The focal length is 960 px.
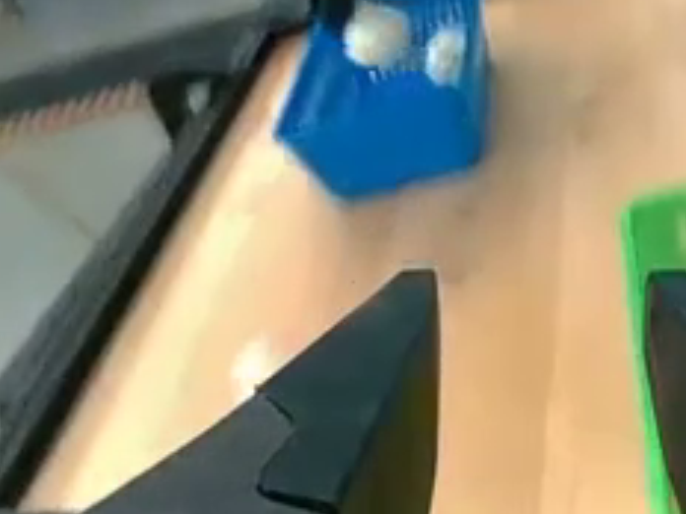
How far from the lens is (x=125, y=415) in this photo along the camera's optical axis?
49.3cm

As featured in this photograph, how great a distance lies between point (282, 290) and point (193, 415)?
8.1 centimetres

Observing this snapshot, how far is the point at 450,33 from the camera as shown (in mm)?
587

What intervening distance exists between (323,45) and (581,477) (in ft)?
1.158

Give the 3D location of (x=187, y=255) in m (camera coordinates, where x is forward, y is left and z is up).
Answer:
(0.585, 0.090, 0.002)

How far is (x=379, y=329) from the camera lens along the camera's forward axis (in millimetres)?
90

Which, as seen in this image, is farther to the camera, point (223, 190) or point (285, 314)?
point (223, 190)

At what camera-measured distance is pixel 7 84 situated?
3807 mm

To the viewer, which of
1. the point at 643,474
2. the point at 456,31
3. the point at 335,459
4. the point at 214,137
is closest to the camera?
the point at 335,459

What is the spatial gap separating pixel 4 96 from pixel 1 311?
151.2 cm

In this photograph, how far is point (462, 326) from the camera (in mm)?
436

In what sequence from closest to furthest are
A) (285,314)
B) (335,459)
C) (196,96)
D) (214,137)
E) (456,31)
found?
(335,459) → (285,314) → (456,31) → (214,137) → (196,96)

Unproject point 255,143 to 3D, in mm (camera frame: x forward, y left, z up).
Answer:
(655, 57, 78)

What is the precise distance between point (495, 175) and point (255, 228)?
0.148m

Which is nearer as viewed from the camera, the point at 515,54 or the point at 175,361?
the point at 175,361

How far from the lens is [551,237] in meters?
0.455

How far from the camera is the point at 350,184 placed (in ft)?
1.775

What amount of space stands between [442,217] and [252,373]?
0.411 feet

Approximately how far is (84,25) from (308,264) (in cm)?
374.5

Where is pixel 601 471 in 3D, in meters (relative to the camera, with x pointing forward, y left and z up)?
(0.347, -0.094, -0.077)

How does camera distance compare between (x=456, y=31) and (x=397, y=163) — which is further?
(x=456, y=31)

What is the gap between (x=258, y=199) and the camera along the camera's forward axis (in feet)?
1.963

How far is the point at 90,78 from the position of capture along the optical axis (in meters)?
3.464
